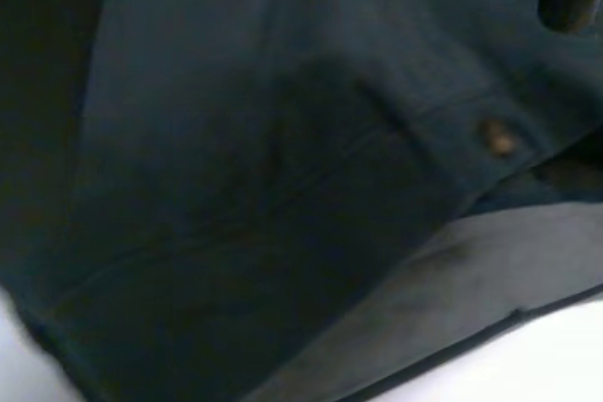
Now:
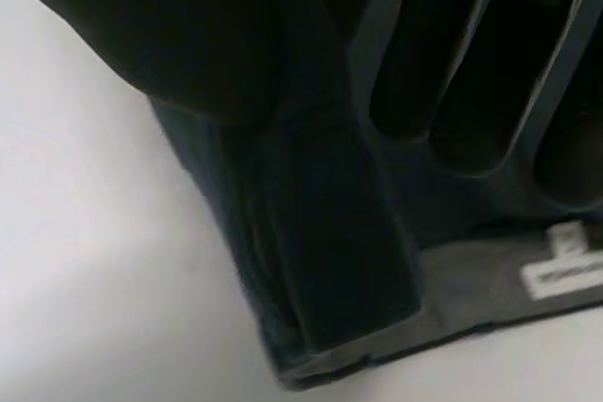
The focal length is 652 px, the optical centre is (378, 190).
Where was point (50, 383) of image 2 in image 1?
out of view
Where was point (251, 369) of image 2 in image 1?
out of view
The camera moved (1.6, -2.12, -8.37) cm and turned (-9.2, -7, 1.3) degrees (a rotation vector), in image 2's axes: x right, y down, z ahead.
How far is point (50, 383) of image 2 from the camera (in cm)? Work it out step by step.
In image 1: out of view, so can't triangulate
Estimated depth ≈ 21.7 cm
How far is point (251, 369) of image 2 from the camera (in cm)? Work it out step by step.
In image 1: out of view, so can't triangulate
Estimated depth ≈ 24.1 cm
